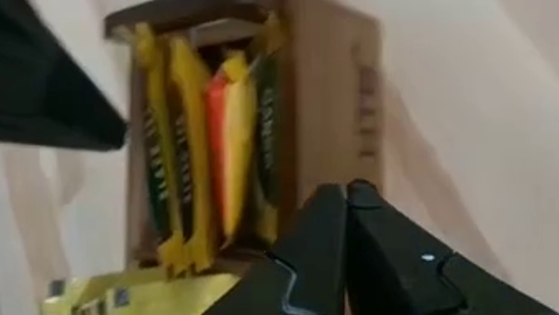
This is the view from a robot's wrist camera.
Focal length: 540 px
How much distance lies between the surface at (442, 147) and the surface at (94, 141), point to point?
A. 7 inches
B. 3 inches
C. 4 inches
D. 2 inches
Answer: C
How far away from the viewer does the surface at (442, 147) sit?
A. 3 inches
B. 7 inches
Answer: B
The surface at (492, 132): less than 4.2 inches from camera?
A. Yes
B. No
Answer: B
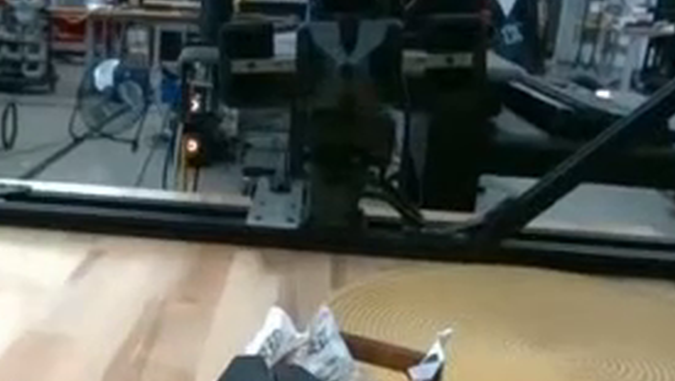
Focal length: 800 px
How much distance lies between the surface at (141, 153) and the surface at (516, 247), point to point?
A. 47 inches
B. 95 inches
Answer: B
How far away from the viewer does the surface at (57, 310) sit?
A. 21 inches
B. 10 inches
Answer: A
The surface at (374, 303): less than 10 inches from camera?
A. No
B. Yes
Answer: A
